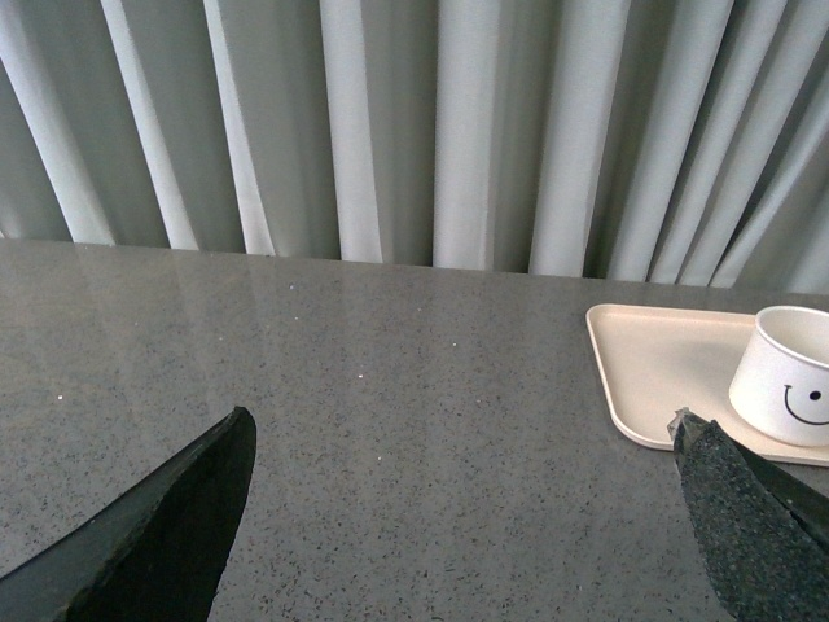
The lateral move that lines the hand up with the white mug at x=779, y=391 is 27.9 centimeters to the right.
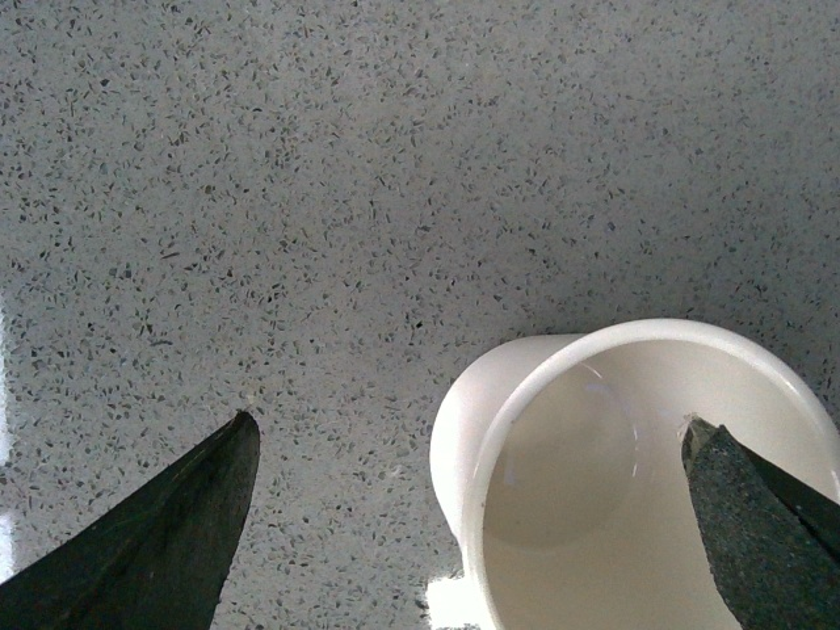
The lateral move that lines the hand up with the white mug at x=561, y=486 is 4.5 centimeters to the right.
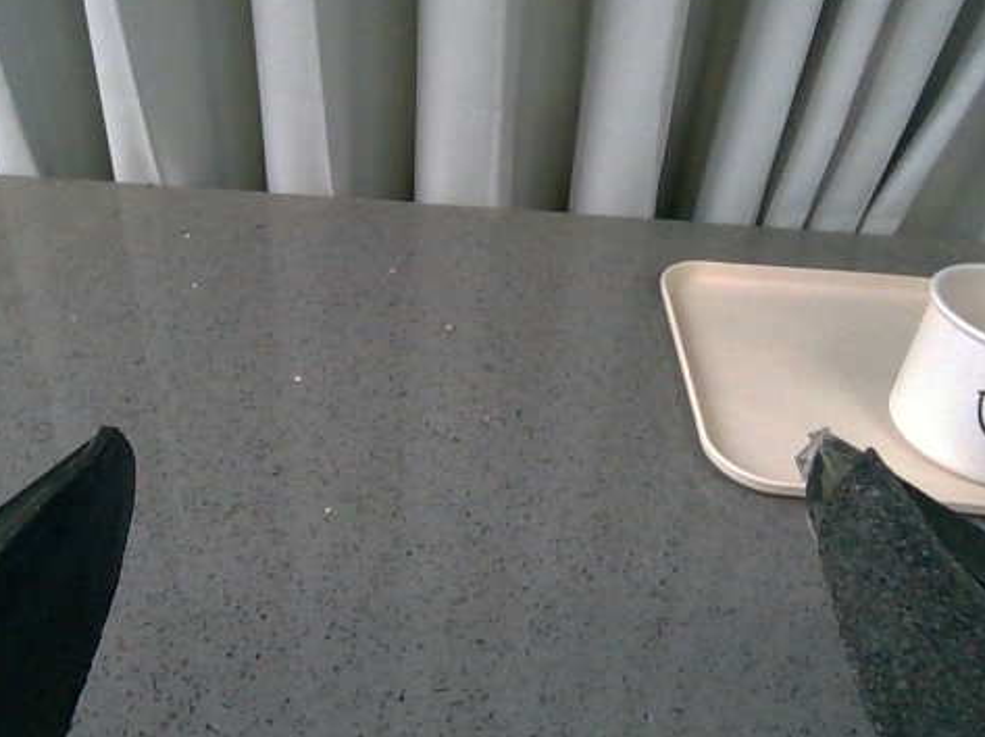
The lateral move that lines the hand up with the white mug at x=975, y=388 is 27.7 centimeters to the right.
